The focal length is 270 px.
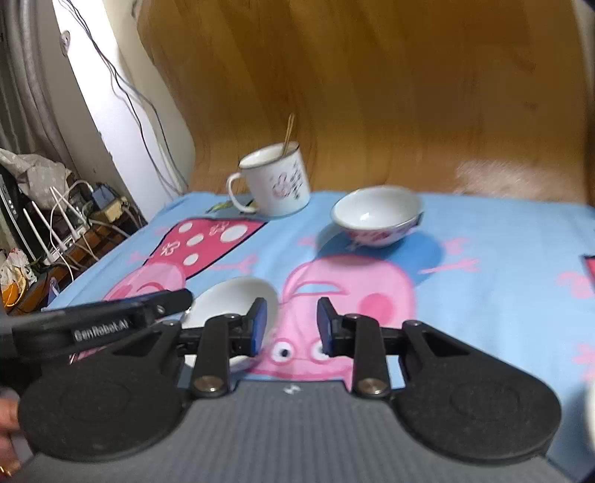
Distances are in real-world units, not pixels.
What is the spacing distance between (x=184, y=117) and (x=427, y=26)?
52.6 cm

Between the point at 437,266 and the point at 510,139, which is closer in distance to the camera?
the point at 437,266

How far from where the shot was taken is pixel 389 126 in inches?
14.17

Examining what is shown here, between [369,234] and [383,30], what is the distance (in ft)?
0.897

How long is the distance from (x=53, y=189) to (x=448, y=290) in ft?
2.680

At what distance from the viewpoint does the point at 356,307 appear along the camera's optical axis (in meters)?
0.217

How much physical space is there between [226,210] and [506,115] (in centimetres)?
46.3

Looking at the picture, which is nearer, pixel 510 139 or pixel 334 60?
pixel 510 139

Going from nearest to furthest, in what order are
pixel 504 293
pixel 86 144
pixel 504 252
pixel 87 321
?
pixel 87 321, pixel 504 293, pixel 504 252, pixel 86 144

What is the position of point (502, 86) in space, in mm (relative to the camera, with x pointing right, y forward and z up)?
(267, 229, 191)

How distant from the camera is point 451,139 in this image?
317 millimetres

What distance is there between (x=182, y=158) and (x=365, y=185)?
48.9 cm

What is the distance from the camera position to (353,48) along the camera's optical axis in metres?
0.309

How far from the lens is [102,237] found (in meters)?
0.594

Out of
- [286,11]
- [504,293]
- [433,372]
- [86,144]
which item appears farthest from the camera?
[86,144]

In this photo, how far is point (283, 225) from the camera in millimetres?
370

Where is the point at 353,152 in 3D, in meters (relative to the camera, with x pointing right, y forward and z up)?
(0.101, 0.408, 0.134)

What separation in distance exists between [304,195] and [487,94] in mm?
297

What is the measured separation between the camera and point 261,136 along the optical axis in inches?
19.54

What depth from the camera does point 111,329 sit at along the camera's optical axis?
0.125 m

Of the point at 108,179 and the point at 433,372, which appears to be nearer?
the point at 433,372

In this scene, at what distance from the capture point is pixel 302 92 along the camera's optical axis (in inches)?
15.65

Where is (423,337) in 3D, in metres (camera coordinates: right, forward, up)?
(0.044, 0.079, -0.032)
